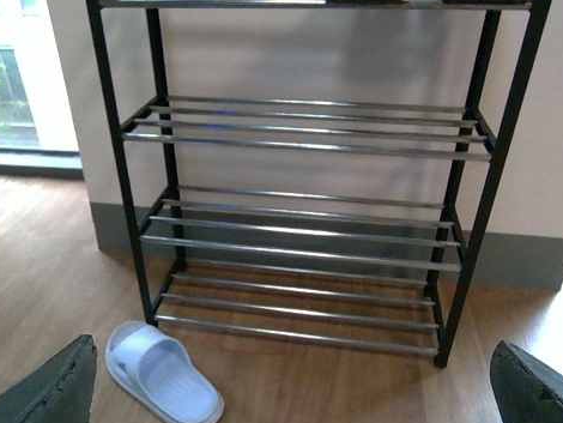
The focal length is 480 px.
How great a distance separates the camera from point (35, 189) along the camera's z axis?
1.30 meters

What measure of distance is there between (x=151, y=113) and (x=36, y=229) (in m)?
0.58

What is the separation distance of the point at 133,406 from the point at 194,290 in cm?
28.2

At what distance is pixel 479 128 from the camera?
0.65 metres

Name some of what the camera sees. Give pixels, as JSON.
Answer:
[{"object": "rack", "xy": [303, 240]}]

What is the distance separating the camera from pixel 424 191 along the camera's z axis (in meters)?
0.89

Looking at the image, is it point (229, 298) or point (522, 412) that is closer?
point (522, 412)

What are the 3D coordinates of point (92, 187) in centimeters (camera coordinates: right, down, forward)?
(-39.4, -5.0, 98.0)

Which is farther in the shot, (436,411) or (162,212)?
(162,212)

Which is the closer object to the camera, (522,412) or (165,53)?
(522,412)

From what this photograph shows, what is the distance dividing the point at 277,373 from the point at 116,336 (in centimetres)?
27.8

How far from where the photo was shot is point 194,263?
100.2cm

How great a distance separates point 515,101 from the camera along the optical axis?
0.52 m

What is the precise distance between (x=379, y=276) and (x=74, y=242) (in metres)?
0.69

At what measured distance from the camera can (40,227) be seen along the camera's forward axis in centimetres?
113.1

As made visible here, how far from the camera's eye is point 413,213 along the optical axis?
913 millimetres

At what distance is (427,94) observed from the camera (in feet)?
2.46

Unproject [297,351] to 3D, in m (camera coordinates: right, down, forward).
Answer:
(0.027, 0.238, 0.799)
